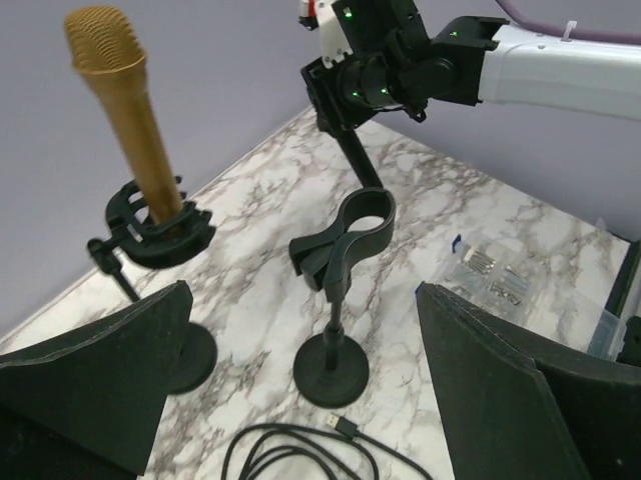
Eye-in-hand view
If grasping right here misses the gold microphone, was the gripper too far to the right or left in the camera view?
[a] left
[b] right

[b] right

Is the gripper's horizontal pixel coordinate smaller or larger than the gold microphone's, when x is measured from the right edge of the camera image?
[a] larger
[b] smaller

[b] smaller

